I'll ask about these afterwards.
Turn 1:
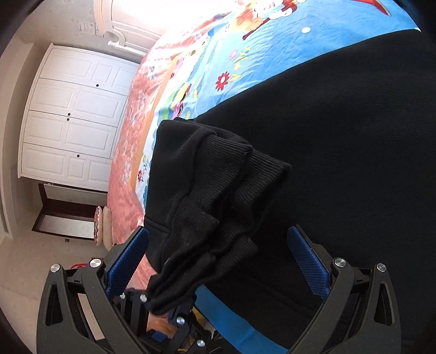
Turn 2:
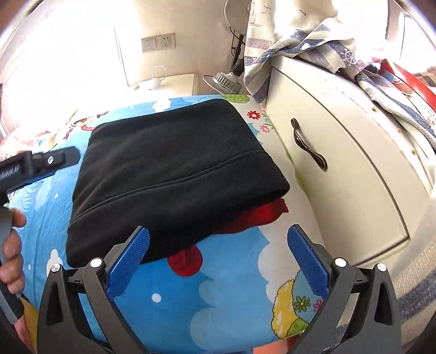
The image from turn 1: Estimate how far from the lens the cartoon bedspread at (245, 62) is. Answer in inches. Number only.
8.0
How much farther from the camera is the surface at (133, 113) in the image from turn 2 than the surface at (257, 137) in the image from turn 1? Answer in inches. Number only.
10.8
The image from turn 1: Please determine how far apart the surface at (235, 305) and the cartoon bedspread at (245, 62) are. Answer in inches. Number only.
12.2
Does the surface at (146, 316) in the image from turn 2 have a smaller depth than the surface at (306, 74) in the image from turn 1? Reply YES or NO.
NO.
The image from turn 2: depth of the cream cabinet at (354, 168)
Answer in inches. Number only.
6.0
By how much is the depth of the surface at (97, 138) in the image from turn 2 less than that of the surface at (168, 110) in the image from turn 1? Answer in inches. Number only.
6.9
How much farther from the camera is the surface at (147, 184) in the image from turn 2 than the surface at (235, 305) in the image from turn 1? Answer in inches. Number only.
1.8
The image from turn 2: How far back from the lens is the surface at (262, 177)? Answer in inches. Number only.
7.1
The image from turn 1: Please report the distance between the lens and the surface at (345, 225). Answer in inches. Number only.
3.3
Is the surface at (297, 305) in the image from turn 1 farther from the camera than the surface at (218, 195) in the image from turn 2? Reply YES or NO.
NO.
